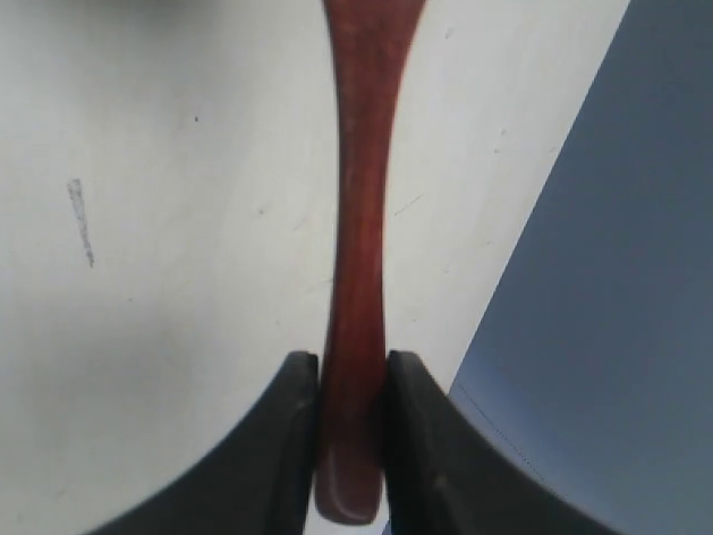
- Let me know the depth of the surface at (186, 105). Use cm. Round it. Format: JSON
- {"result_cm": 20}
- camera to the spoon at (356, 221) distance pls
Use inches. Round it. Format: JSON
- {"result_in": 4}
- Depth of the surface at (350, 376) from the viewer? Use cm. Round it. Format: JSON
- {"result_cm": 11}
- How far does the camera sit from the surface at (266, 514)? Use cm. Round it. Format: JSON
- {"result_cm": 6}
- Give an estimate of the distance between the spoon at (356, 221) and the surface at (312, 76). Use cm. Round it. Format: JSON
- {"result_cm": 14}
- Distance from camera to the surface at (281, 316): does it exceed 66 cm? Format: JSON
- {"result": false}
